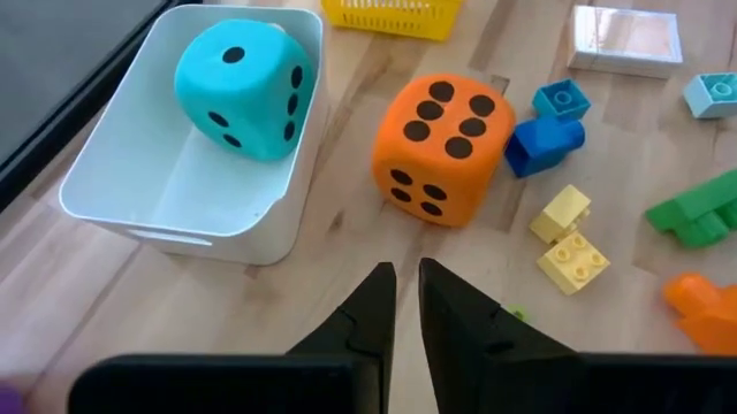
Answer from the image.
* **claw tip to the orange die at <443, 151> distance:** 13.1 cm
